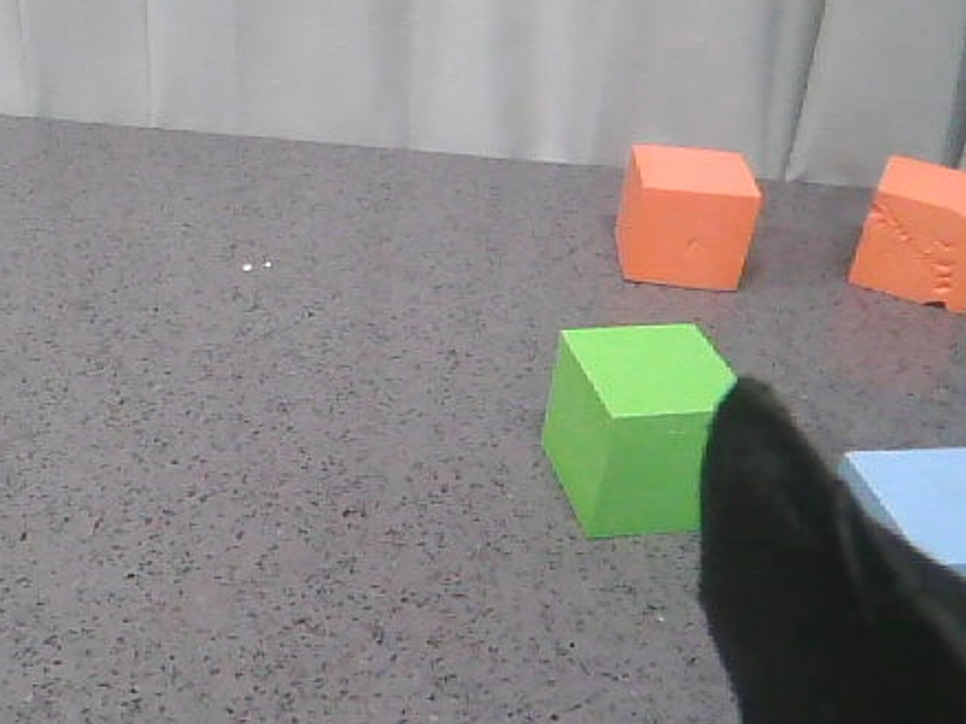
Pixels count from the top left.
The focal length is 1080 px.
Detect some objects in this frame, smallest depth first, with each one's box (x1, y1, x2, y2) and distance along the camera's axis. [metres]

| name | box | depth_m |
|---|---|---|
| green cube | [544, 323, 735, 537] | 0.408 |
| orange cube | [616, 145, 761, 290] | 0.586 |

